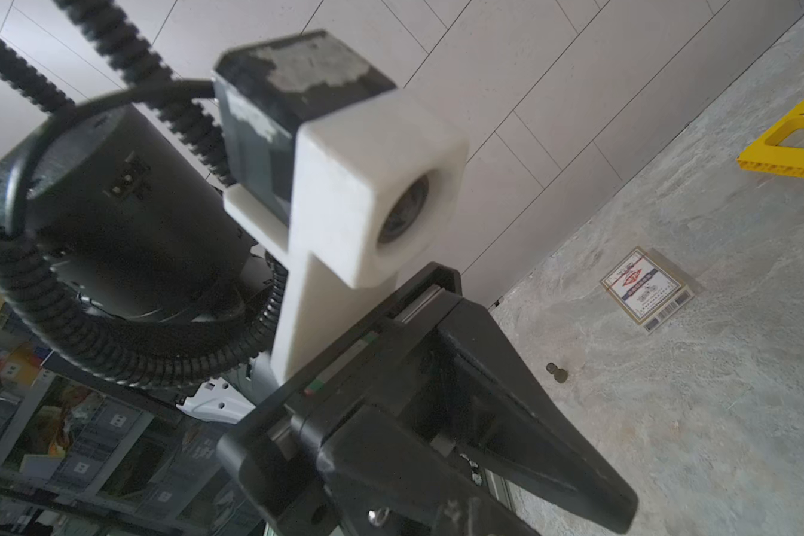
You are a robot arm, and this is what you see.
**Before the grasp: does the small card pack at [645, 289] fit within a 2 inches grip aperture? Answer yes or no.**
no

**please estimate depth for the small card pack at [645, 289]
I need it in inches.**
17.3

